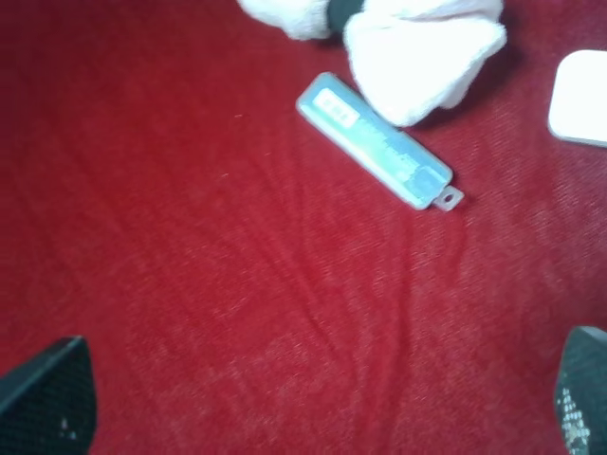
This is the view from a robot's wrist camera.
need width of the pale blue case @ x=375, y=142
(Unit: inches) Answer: ~1.4 in
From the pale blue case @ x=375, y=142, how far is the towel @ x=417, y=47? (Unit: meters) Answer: ~0.076 m
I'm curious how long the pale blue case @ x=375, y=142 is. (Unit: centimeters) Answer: ~14.3 cm
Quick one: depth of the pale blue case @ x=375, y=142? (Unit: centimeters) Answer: ~42.3 cm
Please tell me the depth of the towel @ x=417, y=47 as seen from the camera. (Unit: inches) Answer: ~14.7 in
